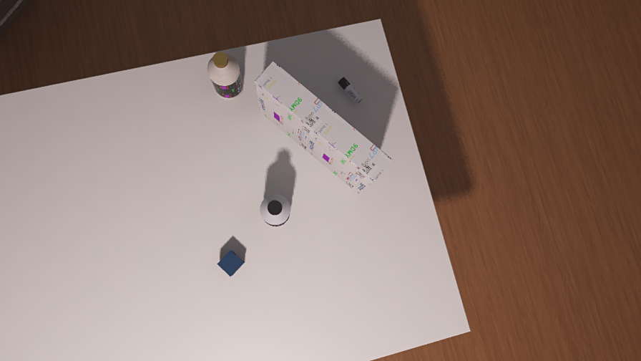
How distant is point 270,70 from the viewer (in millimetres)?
876

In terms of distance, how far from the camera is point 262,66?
1.086m

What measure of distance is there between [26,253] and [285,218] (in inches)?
22.86

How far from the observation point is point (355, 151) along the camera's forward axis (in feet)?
2.837

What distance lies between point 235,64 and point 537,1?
1589 mm

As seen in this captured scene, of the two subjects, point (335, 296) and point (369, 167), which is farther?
point (335, 296)

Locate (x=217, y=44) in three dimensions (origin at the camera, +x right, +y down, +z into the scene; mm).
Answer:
(-414, -550, 1789)

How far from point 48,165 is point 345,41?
2.486 feet

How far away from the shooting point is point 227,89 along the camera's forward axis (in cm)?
99.9

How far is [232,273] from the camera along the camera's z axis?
0.966 meters

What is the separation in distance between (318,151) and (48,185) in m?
0.617

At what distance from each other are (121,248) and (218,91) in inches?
16.35

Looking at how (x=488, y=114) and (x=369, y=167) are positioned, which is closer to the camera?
(x=369, y=167)

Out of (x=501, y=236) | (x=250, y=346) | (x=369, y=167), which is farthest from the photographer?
(x=501, y=236)

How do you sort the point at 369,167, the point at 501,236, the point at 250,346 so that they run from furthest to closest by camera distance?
the point at 501,236, the point at 250,346, the point at 369,167

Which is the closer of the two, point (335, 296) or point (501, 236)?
point (335, 296)

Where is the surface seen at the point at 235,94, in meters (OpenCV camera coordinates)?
(-0.200, -0.202, 1.045)

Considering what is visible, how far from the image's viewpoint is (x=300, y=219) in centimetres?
103.6

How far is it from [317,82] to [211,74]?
268mm

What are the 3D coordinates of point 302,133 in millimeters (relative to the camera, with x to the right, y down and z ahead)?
(-39, -100, 950)

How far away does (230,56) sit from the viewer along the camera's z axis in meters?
0.958

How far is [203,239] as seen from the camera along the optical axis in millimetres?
1012

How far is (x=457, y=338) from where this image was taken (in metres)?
1.688
